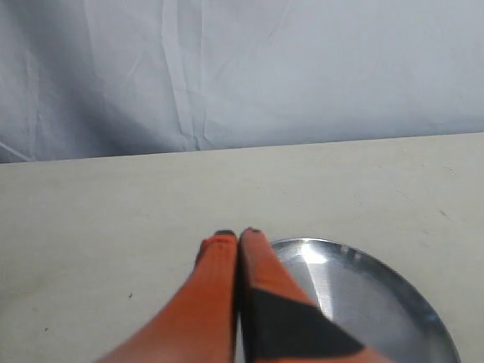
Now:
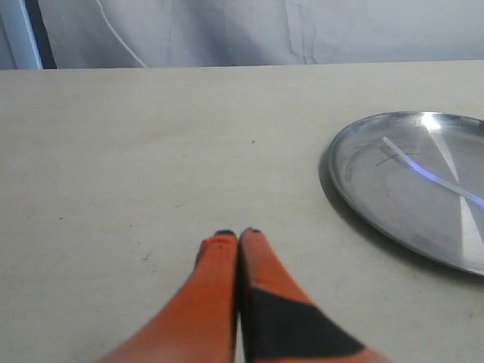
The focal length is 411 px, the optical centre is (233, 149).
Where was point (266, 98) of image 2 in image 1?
[149, 213]
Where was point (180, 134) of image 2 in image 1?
[43, 290]
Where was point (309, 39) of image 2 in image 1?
[199, 121]
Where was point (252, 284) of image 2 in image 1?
on the gripper
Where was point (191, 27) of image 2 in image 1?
[65, 111]
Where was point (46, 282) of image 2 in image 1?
out of view
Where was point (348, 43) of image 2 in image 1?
[239, 124]
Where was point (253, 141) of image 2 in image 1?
[129, 295]
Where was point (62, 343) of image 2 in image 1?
out of view
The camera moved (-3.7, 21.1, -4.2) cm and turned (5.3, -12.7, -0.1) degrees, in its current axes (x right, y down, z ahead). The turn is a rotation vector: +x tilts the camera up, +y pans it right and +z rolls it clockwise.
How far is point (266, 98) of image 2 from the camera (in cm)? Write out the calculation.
Same point in image 1: (149, 213)
Lens distortion: small
Corrected for the turn = (149, 213) rotated by (-5.3, 12.7, 0.1) degrees = (240, 251)
Disparity in y = 251 - 98 = 153 px
Pixels from centre = 251 - 149 = 102 px
Depth = (focal length * move down - pixels from centre * move ahead) / disparity = (411 * 21.1 - 102 * (-4.2)) / 153 = (8672.1 - (-428.4)) / 153 = 9100.5 / 153 = 59.5 cm
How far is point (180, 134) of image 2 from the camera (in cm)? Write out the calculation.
Same point in image 1: (43, 290)
Lens distortion: small
Corrected for the turn = (43, 290) rotated by (-5.3, 12.7, 0.1) degrees = (140, 322)
Disparity in y = 322 - 134 = 188 px
Pixels from centre = 322 - 149 = 173 px
Depth = (focal length * move down - pixels from centre * move ahead) / disparity = (411 * 21.1 - 173 * (-4.2)) / 188 = (8672.1 - (-726.6)) / 188 = 9398.7 / 188 = 50.0 cm
